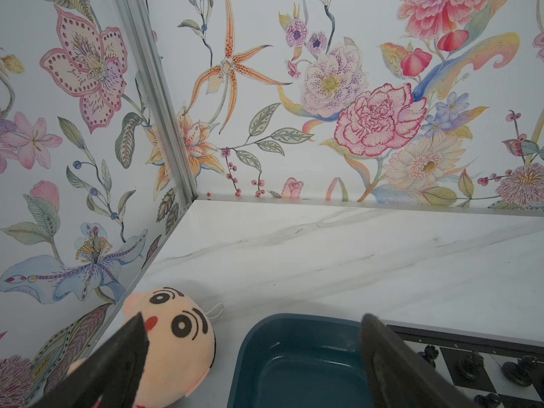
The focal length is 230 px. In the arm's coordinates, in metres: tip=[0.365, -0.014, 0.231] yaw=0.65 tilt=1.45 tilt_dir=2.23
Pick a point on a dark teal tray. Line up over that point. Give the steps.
Dark teal tray: at (298, 361)
Where the gripper would land: below the image
Error right in the image ≈ 0.037 m
Error up in the image ≈ 0.076 m
Image right, in the arm's axes = (cos(yaw), sin(yaw)) = (cos(0.65), sin(0.65)) = (0.796, 0.605)
Image up, in the arm's axes = (-sin(yaw), cos(yaw)) = (-0.605, 0.796)
Move = error right × image right + error up × image up = 0.037 × (0.796, 0.605) + 0.076 × (-0.605, 0.796) = (-0.017, 0.083) m
Target = tip + move = (0.365, -0.014) + (-0.017, 0.083) = (0.348, 0.069) m
Length of the move = √((-0.017)² + 0.083²) = 0.085 m
Lined up before the move (within 0.02 m)? 0.085 ≥ 0.02, so no
